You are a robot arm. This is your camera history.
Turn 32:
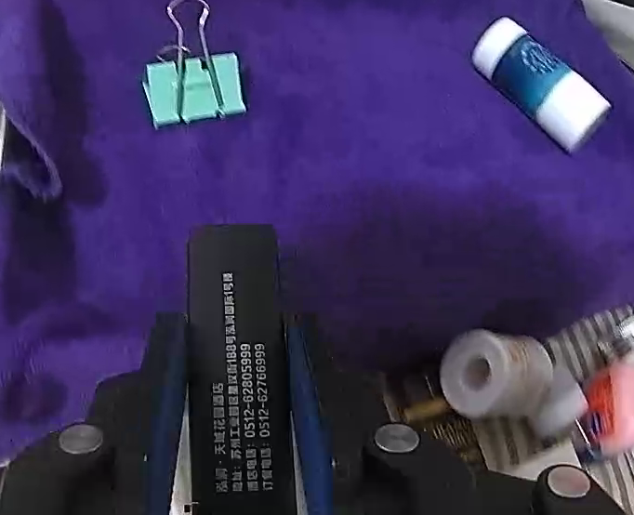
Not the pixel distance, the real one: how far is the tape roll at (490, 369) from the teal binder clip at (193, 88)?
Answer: 16.6 cm
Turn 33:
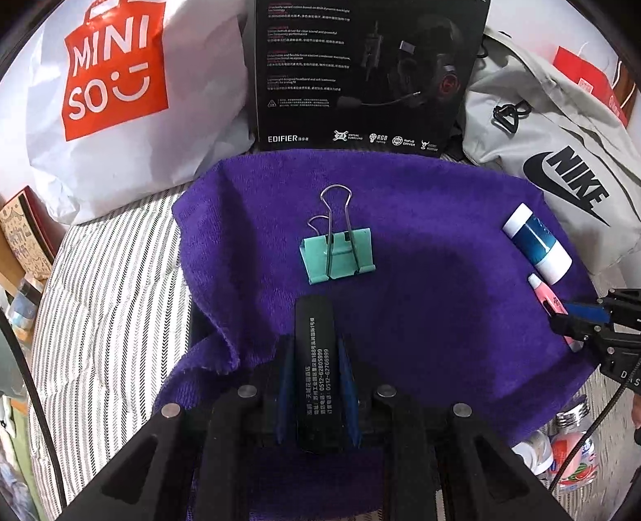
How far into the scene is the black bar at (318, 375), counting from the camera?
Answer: 10.6 cm
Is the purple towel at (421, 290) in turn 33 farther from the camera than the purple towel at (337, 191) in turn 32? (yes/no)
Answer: no
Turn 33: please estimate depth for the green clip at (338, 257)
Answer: 14.5 cm
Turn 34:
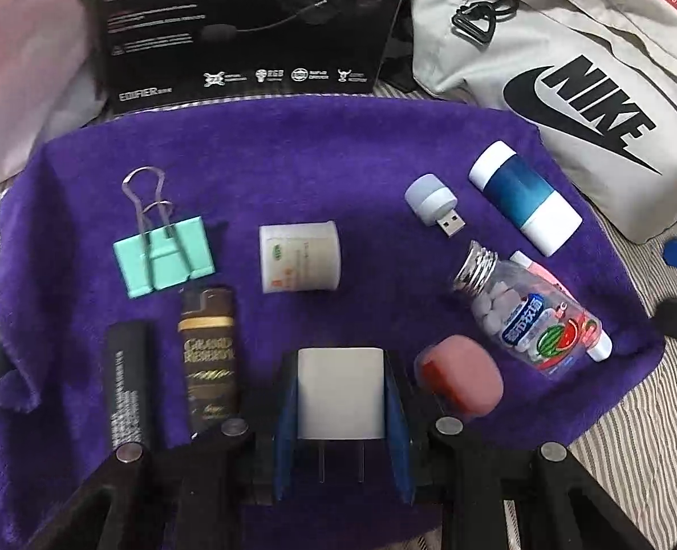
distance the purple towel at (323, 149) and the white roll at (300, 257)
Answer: 9.0 cm
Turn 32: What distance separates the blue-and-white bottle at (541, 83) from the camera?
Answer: 27.1 cm
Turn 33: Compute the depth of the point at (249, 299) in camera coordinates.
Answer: 13.2 cm
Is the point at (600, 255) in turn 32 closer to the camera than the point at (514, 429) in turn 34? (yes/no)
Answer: no
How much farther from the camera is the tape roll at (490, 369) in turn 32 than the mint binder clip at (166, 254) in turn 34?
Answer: 4.8 cm
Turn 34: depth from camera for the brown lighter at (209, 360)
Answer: 12.5 cm
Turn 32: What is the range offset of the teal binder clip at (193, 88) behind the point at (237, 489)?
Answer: 13.0 cm
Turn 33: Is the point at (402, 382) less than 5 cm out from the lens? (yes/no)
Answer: no
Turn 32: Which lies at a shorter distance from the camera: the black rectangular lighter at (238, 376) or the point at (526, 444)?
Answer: the black rectangular lighter at (238, 376)
